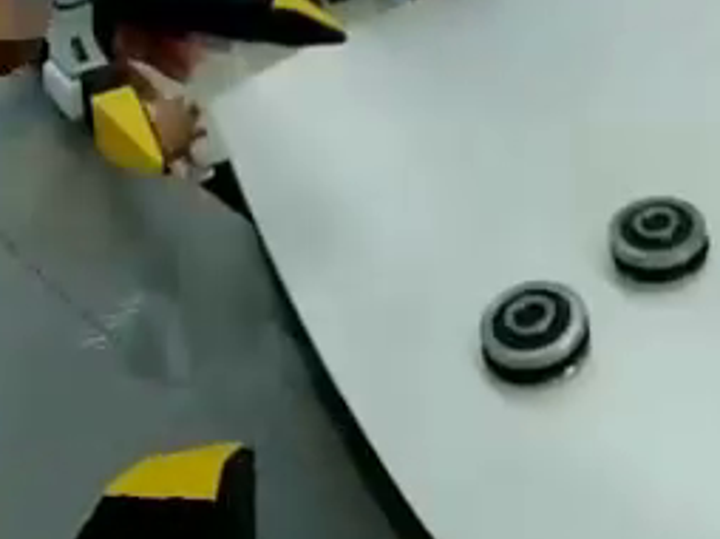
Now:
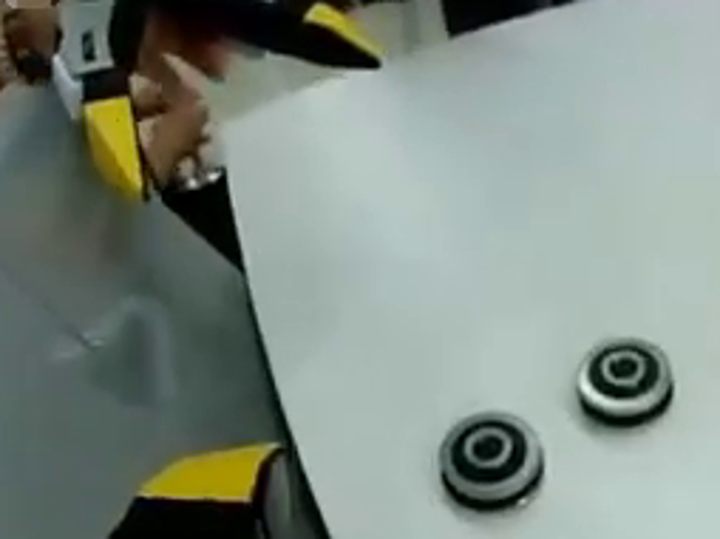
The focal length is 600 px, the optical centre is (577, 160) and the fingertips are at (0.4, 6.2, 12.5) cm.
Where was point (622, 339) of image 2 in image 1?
[651, 198]
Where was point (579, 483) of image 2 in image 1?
[623, 346]
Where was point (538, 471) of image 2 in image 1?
[584, 333]
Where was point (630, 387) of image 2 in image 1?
[665, 239]
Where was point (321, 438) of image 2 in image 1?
[349, 350]
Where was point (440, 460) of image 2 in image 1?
[481, 336]
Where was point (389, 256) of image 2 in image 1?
[398, 176]
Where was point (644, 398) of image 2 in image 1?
[680, 250]
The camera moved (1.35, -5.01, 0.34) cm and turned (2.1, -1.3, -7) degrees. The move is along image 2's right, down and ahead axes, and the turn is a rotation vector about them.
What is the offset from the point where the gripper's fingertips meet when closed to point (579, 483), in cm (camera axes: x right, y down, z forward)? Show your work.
Match in image 1: (623, 346)
Lens distortion: too large to triangulate
Estimated depth ≈ 22.4 cm
Right of the camera ≈ 0.1 cm
Down from the camera ≈ 13.4 cm
Offset = (right, down, depth) − fingertips = (0.1, 13.4, 22.4) − (0.4, 6.2, 12.5) = (-0.3, 7.2, 9.9) cm
Would closing now pinch that exact spot? no
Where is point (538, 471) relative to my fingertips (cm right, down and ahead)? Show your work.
Match in image 1: (584, 333)
Lens distortion: too large to triangulate
Estimated depth ≈ 21.9 cm
Right of the camera ≈ -1.6 cm
Down from the camera ≈ 12.5 cm
Offset = (right, down, depth) − fingertips = (-1.6, 12.5, 21.9) − (0.4, 6.2, 12.5) = (-2.0, 6.3, 9.4) cm
Would closing now pinch that exact spot? no
